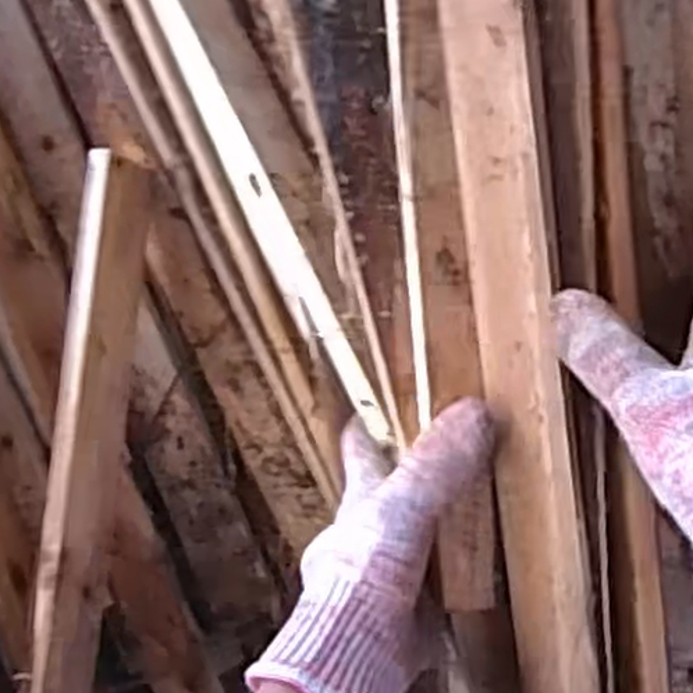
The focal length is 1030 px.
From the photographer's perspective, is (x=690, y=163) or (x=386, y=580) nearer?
(x=386, y=580)

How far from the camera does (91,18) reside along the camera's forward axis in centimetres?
57.3

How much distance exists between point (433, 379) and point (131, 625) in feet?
0.812

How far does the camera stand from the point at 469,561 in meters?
0.464

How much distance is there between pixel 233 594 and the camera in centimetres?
60.9

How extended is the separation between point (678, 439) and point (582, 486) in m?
0.058

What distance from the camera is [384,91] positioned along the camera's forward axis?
46.5 centimetres

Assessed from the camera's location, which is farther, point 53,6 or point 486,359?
point 53,6

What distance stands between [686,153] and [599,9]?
95 millimetres

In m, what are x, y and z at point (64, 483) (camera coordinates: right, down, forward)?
(-0.147, 0.071, 0.524)

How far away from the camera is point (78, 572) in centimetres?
53.0

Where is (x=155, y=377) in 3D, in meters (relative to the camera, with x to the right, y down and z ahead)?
(-0.114, 0.019, 0.605)

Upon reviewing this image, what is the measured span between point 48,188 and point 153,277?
84mm

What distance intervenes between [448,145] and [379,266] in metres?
0.059

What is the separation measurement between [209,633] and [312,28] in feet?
1.161

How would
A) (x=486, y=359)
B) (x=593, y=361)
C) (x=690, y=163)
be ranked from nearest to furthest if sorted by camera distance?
(x=593, y=361), (x=486, y=359), (x=690, y=163)

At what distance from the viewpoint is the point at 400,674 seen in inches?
17.42

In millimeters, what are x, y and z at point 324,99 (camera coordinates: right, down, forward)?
(-10, -107, 461)

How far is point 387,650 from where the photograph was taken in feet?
1.420

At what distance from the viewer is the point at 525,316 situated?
434 mm

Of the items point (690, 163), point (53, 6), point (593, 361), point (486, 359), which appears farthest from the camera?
point (53, 6)

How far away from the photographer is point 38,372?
0.575 metres

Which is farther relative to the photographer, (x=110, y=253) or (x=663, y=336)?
(x=110, y=253)
